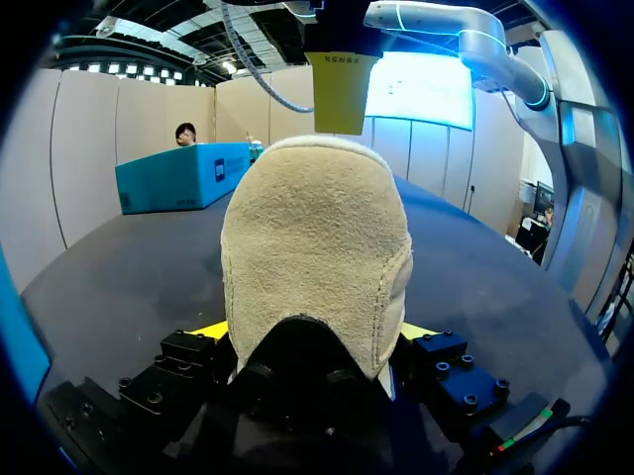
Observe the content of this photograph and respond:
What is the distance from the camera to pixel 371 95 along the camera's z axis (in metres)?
1.406

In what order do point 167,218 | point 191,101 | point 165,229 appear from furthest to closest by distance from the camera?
point 191,101
point 167,218
point 165,229

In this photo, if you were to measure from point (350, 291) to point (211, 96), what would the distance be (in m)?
3.268

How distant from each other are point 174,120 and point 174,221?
2.521 m

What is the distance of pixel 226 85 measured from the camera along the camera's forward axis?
6.651ft

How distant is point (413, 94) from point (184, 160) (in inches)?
66.71

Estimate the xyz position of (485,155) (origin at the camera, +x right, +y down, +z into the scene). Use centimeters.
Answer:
(191.6, -97.3, 161.2)

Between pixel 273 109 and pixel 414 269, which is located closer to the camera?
pixel 414 269

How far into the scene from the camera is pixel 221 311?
15.4 centimetres

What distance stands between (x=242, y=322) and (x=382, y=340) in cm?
4.7

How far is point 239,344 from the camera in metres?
0.064

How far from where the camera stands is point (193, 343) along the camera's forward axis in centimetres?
6.2

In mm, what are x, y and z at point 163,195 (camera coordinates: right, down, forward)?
(-345, -108, 380)

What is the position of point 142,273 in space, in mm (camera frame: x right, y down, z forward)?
(-206, 37, 185)

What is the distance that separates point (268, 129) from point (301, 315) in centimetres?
262.8

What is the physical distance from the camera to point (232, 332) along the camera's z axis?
6.7 cm

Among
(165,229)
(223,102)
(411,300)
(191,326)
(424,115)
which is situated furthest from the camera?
(223,102)

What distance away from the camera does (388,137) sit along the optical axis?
6.179ft

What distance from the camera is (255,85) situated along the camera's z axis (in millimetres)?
1990

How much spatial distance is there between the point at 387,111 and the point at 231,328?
184.9 centimetres

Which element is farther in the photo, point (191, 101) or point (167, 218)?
point (191, 101)

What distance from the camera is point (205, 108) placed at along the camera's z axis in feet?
7.029

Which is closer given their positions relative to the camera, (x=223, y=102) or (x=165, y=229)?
(x=165, y=229)
